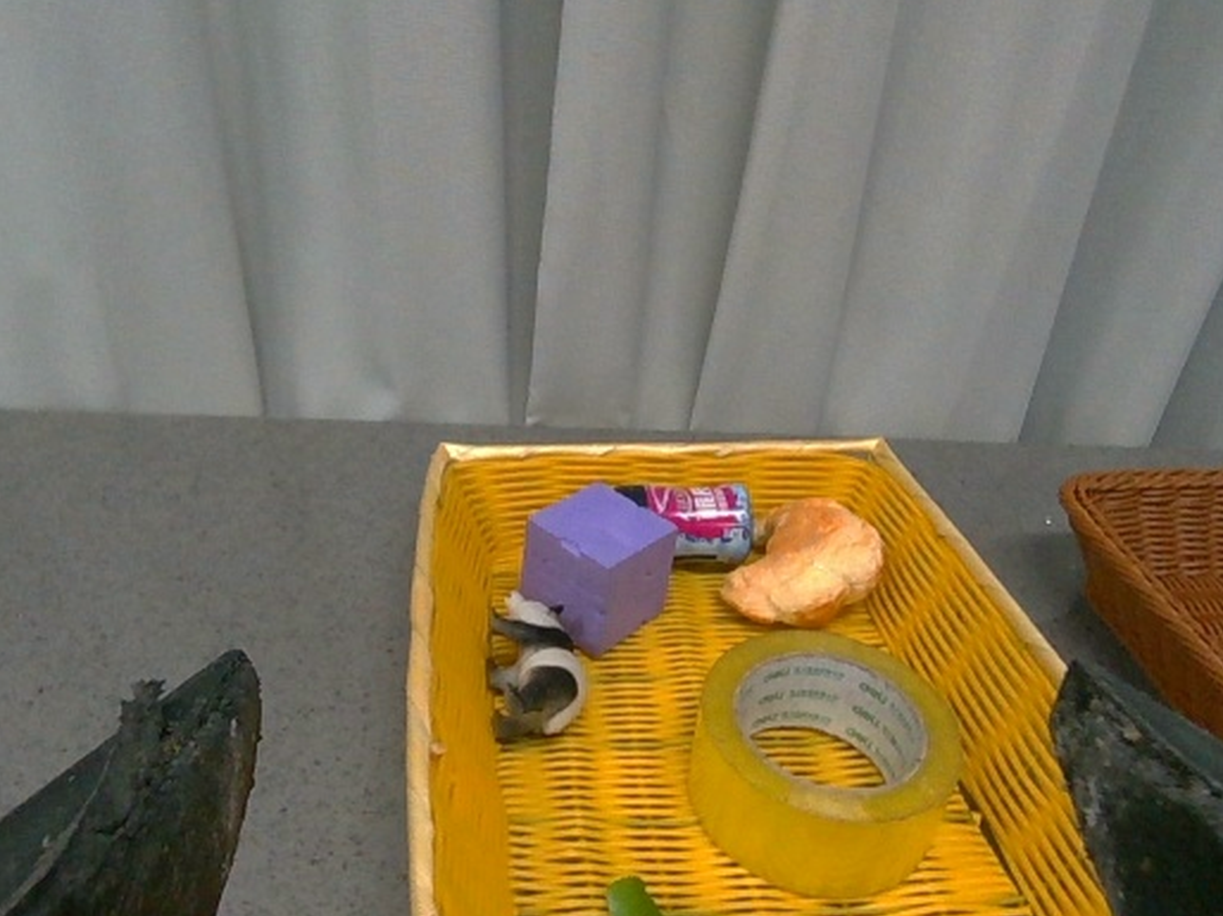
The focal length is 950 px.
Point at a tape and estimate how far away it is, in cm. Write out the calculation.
Location: (838, 843)
Endpoints: (701, 720), (944, 811)
Apparent size = √((944 - 701)² + (811 - 720)²) = 259 px
Actual size ≈ 10.0 cm
Depth = focal length · actual size / apparent size = 950 · 10.0 / 259 = 36.7 cm
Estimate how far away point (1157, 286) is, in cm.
68.8
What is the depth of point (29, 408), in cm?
70.3
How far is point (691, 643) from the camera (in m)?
0.513
